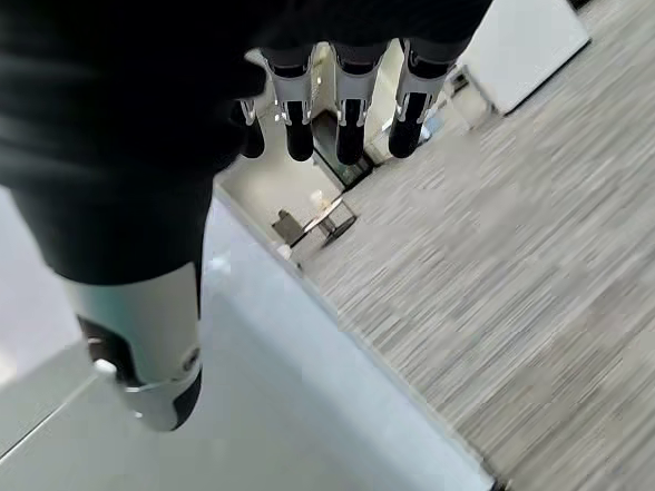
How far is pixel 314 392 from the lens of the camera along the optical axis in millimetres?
628

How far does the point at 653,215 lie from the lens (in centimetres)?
106.5

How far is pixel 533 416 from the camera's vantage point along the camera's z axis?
830 mm

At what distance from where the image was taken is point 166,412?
7.1 centimetres

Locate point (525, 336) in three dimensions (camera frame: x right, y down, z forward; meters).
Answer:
(0.573, 0.266, 1.032)

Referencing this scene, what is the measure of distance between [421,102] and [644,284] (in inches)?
43.09

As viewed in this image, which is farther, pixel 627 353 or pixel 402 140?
pixel 627 353

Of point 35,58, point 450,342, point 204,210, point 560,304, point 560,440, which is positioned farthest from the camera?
point 450,342

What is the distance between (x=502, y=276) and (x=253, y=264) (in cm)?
106.0

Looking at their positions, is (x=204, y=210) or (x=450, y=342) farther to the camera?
(x=450, y=342)

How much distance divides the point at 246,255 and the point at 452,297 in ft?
3.502

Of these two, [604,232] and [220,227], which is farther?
[604,232]

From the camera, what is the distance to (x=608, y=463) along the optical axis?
657mm

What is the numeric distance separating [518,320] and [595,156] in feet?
3.080

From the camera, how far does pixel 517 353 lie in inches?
39.59

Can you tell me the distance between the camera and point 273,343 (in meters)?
0.617

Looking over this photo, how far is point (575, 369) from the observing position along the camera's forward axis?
85.2 cm

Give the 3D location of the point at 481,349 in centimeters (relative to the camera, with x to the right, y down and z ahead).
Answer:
(48.3, 32.6, 111.0)

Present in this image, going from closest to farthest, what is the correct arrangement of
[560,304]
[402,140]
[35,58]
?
[35,58] < [402,140] < [560,304]

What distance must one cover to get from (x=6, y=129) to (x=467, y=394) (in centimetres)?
114.7

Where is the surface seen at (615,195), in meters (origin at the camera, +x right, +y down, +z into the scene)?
(0.997, -0.173, 1.255)

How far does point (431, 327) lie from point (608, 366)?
62.3 cm

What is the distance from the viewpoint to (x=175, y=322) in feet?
0.210
